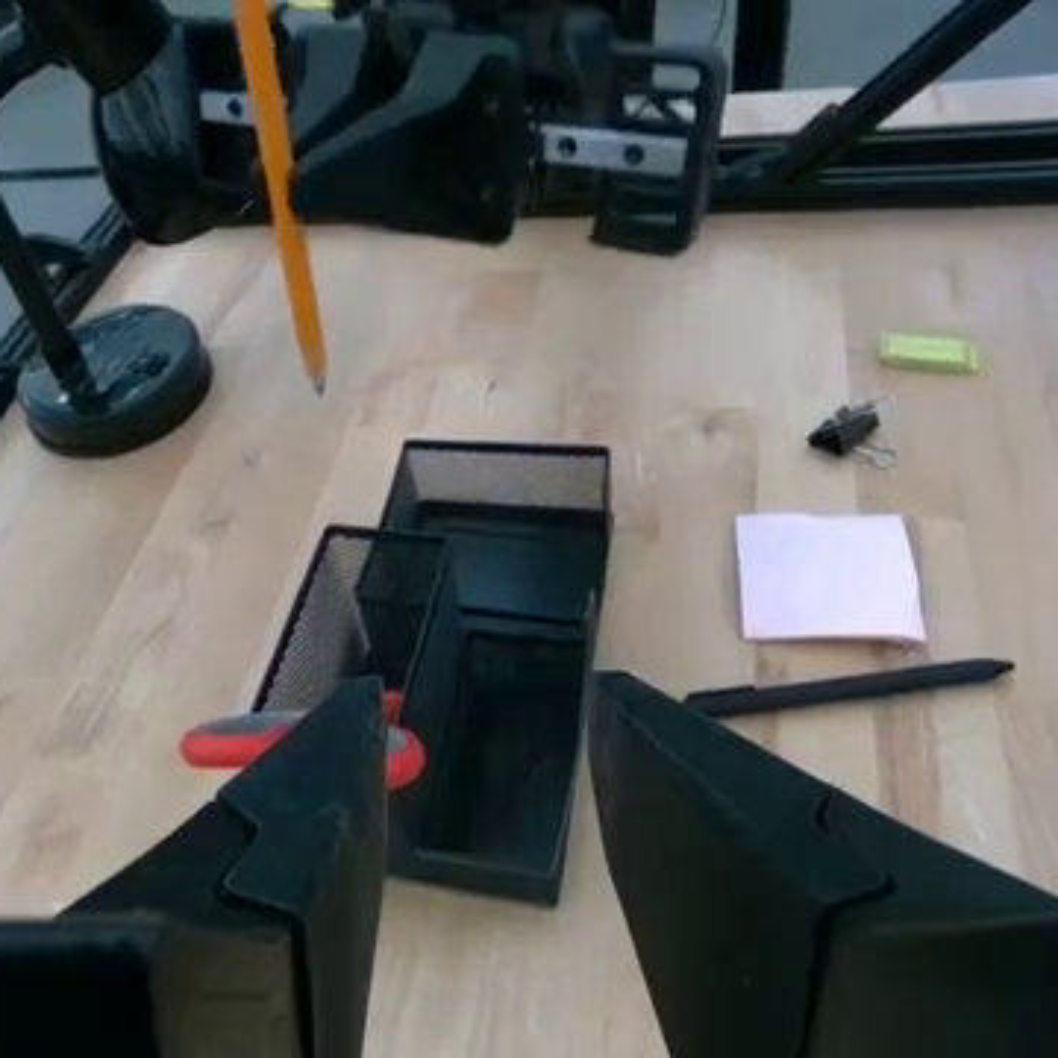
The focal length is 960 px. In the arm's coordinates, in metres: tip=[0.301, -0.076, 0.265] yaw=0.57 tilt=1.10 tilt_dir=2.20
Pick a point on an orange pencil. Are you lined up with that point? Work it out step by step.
Orange pencil: pixel (274, 177)
Spot straight below the gripper: below the picture
Offset right in the picture ≈ -0.042 m
Offset up in the picture ≈ 0.170 m
Picture right, in the arm's axes = (cos(yaw), sin(yaw)) = (cos(0.57), sin(0.57)) = (0.842, 0.540)
Picture up, in the arm's axes = (-sin(yaw), cos(yaw)) = (-0.540, 0.842)
Move = offset right × picture right + offset up × picture up = -0.042 × (0.842, 0.540) + 0.170 × (-0.540, 0.842) = (-0.127, 0.120) m
Goal = tip + move = (0.301, -0.076) + (-0.127, 0.120) = (0.174, 0.044) m
Length of the move = √((-0.127)² + 0.120²) = 0.175 m
Lined up (within 0.02 m)? 0.175 ≥ 0.02, so no
